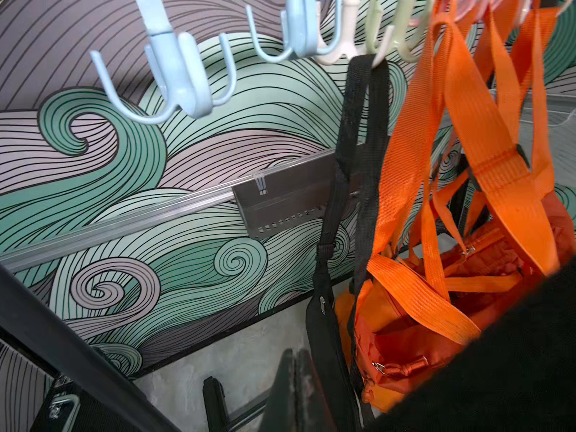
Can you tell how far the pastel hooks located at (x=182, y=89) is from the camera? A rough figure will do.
15 centimetres.
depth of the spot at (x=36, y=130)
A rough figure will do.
40 centimetres.
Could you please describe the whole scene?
Several pastel plastic hooks hang along the top, with an orange bag and black straps hanging on the right. Behind them is a wall covered in swirling wave patterns in green and mauve-grey, crossed by a metallic rail with a grey plate. A pale grey surface and some dark objects are visible at the bottom.
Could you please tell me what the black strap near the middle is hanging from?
A hook above it.
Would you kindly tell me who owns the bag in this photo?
I'm sorry, but the photo doesn't show who owns the bag.
